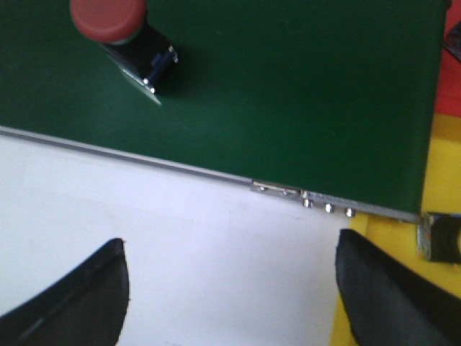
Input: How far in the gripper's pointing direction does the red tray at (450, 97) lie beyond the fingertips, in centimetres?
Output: 21.2
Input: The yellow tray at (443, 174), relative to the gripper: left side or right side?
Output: right
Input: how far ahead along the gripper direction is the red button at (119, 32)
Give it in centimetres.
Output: 9.0
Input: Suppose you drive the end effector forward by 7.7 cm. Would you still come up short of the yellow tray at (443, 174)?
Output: yes
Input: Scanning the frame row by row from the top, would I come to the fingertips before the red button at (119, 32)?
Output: no
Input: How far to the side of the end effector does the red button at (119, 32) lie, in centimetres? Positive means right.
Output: -5.8
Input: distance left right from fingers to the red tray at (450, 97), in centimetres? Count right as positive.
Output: 18.7
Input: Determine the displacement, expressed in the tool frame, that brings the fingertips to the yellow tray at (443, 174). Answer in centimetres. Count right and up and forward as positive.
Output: 17.5, -4.1, 18.1
